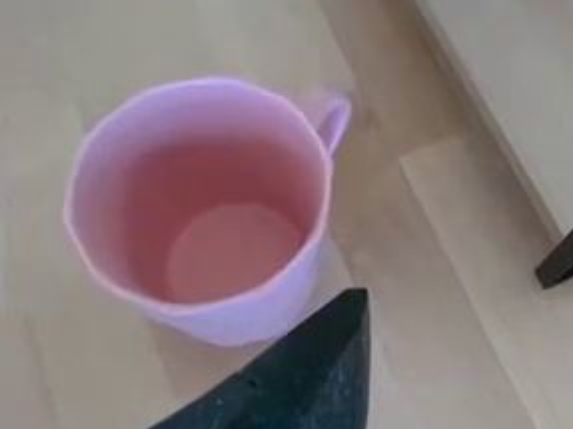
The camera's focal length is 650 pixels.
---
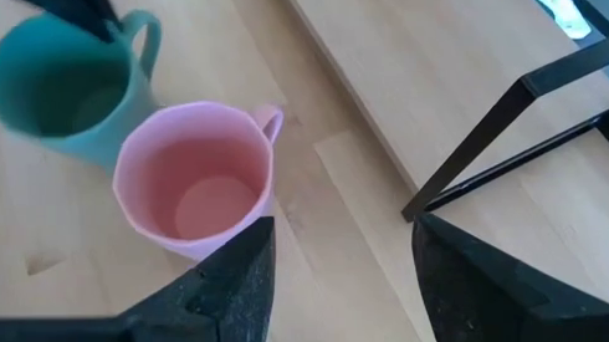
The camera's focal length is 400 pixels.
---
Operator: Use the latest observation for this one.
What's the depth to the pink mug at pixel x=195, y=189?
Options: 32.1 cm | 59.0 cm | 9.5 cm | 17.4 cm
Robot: 32.1 cm
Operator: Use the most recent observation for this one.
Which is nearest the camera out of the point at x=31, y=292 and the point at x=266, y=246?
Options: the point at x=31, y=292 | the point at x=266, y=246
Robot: the point at x=266, y=246
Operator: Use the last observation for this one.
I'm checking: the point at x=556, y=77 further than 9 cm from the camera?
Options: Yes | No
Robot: Yes
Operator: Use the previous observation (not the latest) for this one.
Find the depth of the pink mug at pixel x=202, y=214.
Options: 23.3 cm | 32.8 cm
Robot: 32.8 cm
